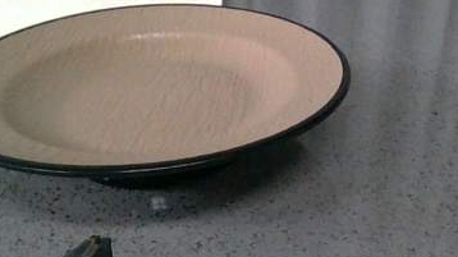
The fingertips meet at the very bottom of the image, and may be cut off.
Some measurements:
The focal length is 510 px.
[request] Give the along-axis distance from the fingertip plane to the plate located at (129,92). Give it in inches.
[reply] About 8.5in.
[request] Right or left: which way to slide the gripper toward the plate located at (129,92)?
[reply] That's left.
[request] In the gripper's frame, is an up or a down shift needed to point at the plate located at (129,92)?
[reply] Shift down.
